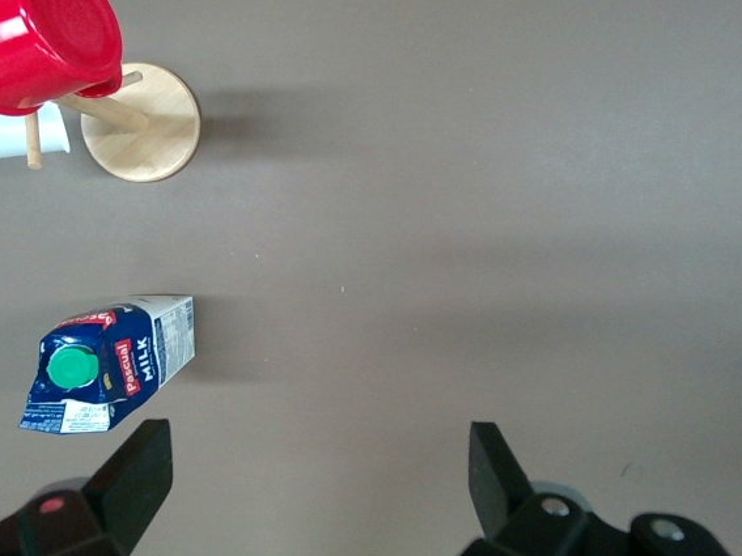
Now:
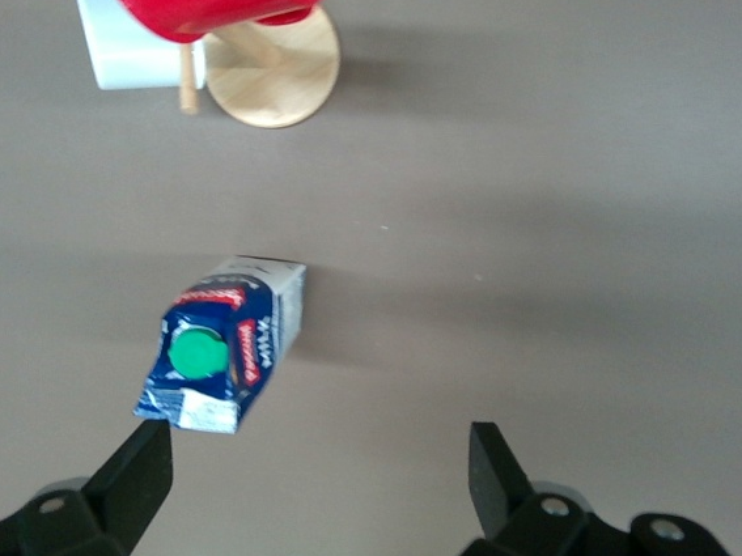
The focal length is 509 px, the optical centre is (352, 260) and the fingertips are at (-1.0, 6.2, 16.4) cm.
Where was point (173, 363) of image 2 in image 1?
[51, 377]
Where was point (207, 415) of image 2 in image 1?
[84, 418]
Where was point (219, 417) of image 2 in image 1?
[93, 419]
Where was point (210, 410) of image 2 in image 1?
[86, 414]
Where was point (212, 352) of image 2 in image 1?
[85, 364]
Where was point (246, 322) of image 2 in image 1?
[124, 342]
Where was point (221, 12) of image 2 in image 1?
[44, 90]
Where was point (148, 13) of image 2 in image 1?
out of view
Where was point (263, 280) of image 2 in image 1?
[141, 307]
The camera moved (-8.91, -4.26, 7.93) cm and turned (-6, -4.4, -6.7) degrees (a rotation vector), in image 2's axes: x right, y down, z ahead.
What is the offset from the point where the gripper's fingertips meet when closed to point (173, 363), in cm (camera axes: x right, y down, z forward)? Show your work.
Match in image 1: (51, 377)
Lens distortion: small
Corrected for the turn = (51, 377) rotated by (6, 4.4, 6.7) degrees = (98, 287)
Disparity in y = 287 - 363 = -76 px
Pixels from centre = 287 - 260 = 27 px
Depth = (focal length · move down - pixels from centre · move ahead) / disparity = (509 · (-4.26) - 27 · 7.93) / (-76) = (-2168.34 - 214.11) / (-76) = -2382.45 / (-76) = 31.3 cm
Right of the camera = (x - centre x) · depth / focal length = (173 - 352) · 31.3 / 509 = -11.0 cm
Down from the camera = (y - centre y) · depth / focal length = (363 - 260) · 31.3 / 509 = 6.3 cm
Offset = (right, down, depth) - fingertips = (-11.0, 6.3, 31.3) - (-1.0, 6.2, 16.4) = (-10.0, 0.1, 14.9) cm
Would the fingertips close on that exact spot? no
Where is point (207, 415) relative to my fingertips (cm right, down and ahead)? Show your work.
Match in image 1: (84, 418)
Lens distortion: small
Corrected for the turn = (84, 418) rotated by (6, 4.4, 6.7) degrees = (125, 329)
Disparity in y = 329 - 415 = -86 px
Pixels from centre = 329 - 260 = 69 px
Depth = (focal length · move down - pixels from centre · move ahead) / disparity = (509 · (-4.26) - 69 · 7.93) / (-86) = (-2168.34 - 547.17) / (-86) = -2715.51 / (-86) = 31.6 cm
Right of the camera = (x - centre x) · depth / focal length = (207 - 352) · 31.6 / 509 = -9.0 cm
Down from the camera = (y - centre y) · depth / focal length = (415 - 260) · 31.6 / 509 = 9.6 cm
Offset = (right, down, depth) - fingertips = (-9.0, 9.6, 31.6) - (-1.0, 6.2, 16.4) = (-8.0, 3.4, 15.2) cm
Would the fingertips close on that exact spot? no
